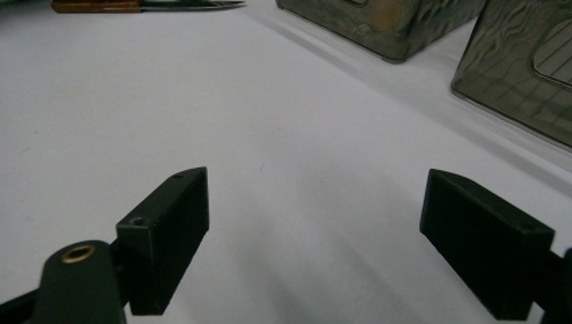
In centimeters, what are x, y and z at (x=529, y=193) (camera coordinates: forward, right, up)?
(14.1, 11.8, -1.5)

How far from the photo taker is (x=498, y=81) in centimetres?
16.5

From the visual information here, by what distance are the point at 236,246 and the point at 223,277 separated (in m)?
0.015

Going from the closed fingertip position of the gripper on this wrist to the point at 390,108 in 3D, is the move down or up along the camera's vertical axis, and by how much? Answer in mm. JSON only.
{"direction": "up", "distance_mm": 41}

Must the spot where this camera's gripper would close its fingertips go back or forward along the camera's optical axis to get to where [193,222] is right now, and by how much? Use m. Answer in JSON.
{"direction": "back", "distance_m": 0.029}

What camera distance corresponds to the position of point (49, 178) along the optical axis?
0.556 ft

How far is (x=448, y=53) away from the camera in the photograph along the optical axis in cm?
22.1

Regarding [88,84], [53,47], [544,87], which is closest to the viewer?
[544,87]

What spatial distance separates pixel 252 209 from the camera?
0.480ft

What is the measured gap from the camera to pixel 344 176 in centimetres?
15.5

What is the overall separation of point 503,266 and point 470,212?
0.014 meters

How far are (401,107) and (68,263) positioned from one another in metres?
0.182

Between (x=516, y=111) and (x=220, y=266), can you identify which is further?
(x=516, y=111)

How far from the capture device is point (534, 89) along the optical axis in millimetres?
153

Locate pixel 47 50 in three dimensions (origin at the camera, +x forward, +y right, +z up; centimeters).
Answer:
(26.8, -21.9, 10.3)

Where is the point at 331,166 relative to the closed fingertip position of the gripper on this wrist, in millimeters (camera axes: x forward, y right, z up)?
(48, 16, 4)

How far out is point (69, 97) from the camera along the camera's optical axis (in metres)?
0.219

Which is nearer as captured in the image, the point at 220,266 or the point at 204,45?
the point at 220,266

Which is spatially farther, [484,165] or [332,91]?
[332,91]

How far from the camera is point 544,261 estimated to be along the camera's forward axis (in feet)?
0.205

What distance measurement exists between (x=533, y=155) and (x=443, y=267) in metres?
0.089

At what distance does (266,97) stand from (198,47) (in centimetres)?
9.6

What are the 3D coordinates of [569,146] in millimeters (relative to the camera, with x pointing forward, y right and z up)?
(154, 150, 8)

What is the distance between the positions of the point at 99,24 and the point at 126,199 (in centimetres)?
23.4

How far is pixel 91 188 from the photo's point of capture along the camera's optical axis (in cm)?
16.3

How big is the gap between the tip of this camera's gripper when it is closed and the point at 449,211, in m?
0.048

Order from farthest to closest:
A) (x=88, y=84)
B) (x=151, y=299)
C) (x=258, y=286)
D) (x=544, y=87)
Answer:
(x=88, y=84), (x=544, y=87), (x=258, y=286), (x=151, y=299)
